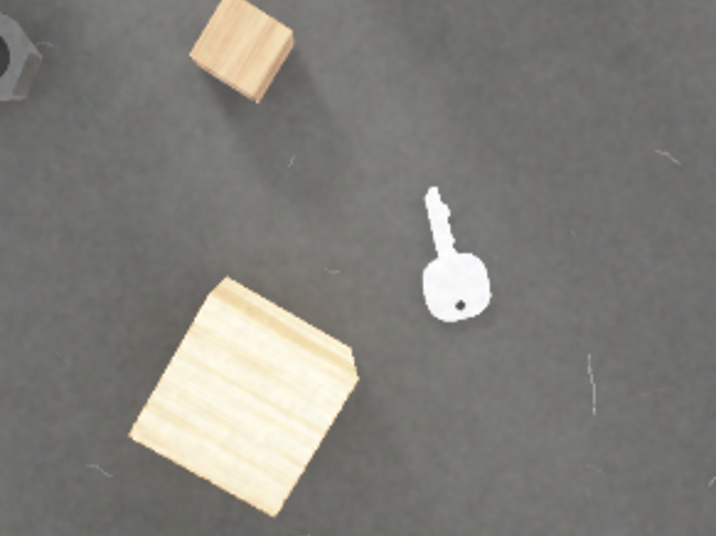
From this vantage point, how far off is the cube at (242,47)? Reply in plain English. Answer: The cube at (242,47) lies at roughly 251mm from the camera.
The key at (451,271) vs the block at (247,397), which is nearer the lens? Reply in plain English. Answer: Of the key at (451,271) and the block at (247,397), the shallower in depth is the block.
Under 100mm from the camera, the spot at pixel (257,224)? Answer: no
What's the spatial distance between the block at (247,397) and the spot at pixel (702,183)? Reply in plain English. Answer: The straight-line distance between the block at (247,397) and the spot at pixel (702,183) is 173mm.
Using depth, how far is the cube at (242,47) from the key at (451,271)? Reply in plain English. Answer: The key at (451,271) lies at a distance from the cube at (242,47) of about 102mm.
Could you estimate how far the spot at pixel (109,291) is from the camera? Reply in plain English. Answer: In camera coordinates, the spot at pixel (109,291) has a depth of 279mm.
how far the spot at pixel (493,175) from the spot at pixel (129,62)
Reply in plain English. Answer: A straight line from the spot at pixel (493,175) to the spot at pixel (129,62) would be 130mm long.
